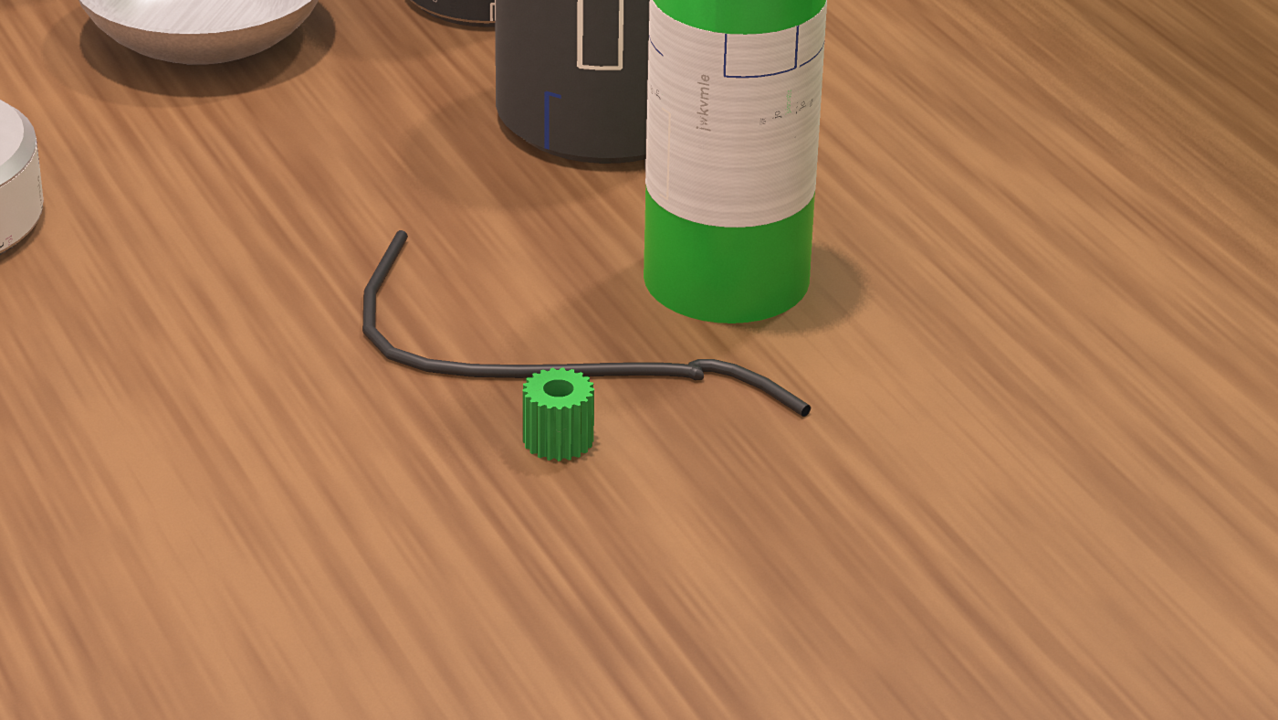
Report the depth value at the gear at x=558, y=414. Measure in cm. I'd say 96.5 cm.
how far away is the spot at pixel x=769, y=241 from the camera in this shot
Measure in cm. It's about 102.8 cm away.
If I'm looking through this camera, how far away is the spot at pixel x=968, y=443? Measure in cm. 98.8 cm, roughly.
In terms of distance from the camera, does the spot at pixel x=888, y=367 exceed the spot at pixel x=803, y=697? Yes.
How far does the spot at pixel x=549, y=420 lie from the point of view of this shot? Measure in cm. Its depth is about 96.7 cm.
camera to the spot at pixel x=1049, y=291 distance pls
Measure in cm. Approximately 106.5 cm.
